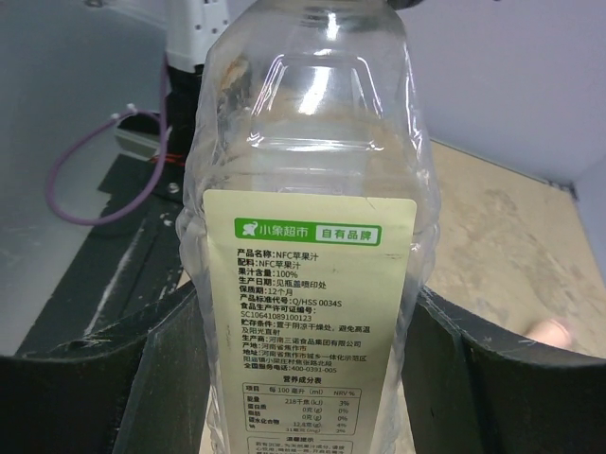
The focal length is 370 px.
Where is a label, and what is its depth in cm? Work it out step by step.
Pixel: (308, 269)
Opposite edges: (215, 321), (393, 330)
Apparent span = sqrt((393 - 215)**2 + (330 - 321)**2) = 178 px
Physical span ~ 4.9 cm
Distance from the camera = focal length * physical span / apparent span = 370 * 4.9 / 178 = 10.2 cm
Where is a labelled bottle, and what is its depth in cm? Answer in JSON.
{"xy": [308, 108], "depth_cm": 9.6}
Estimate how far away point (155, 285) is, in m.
0.410
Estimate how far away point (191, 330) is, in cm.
10.5
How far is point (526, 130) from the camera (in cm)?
76.3
